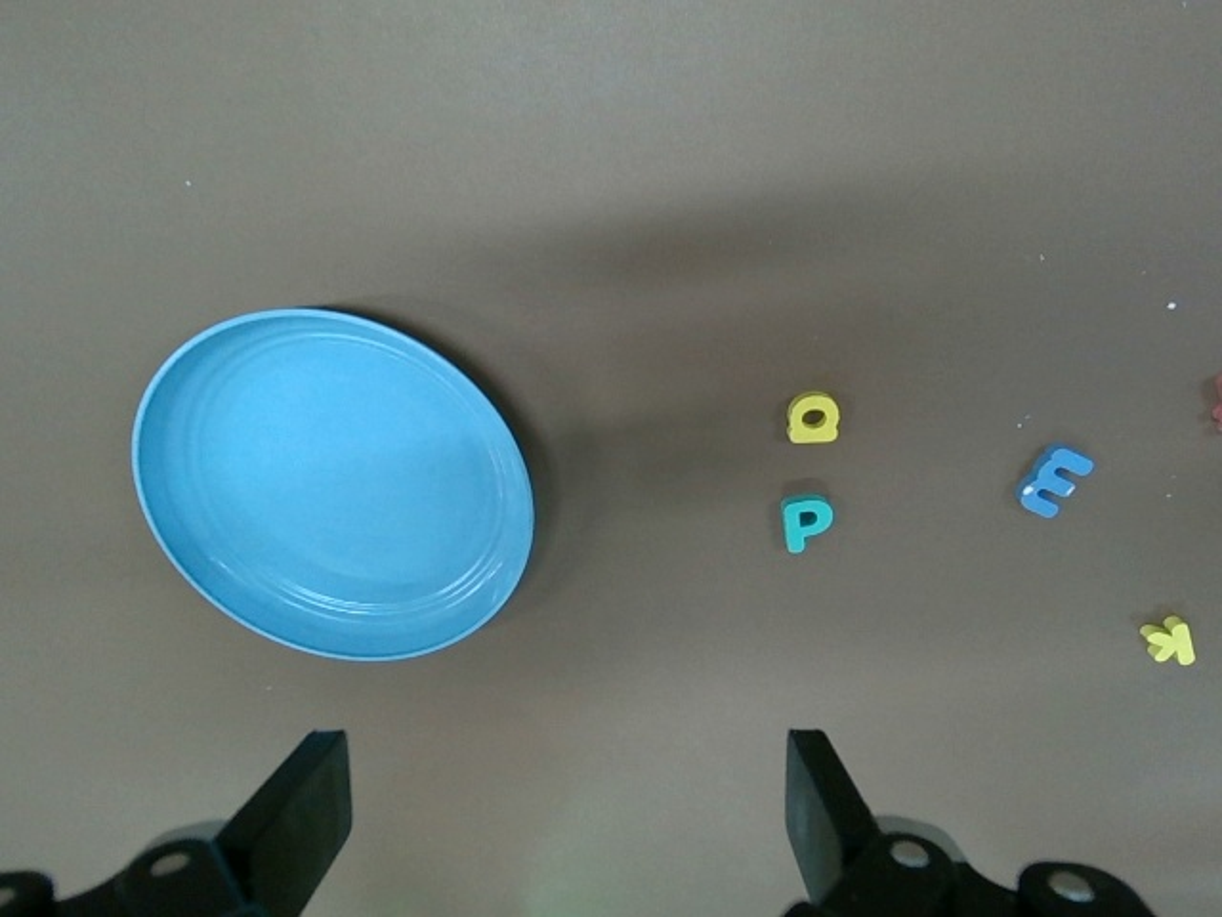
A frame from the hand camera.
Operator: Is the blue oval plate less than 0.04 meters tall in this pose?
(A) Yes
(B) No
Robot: (A) Yes
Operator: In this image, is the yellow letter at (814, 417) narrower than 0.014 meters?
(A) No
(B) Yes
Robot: (A) No
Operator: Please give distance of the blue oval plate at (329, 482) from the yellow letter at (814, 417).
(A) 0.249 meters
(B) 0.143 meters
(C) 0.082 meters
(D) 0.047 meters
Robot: (A) 0.249 meters
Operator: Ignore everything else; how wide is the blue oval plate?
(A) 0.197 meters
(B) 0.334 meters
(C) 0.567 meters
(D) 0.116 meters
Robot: (A) 0.197 meters
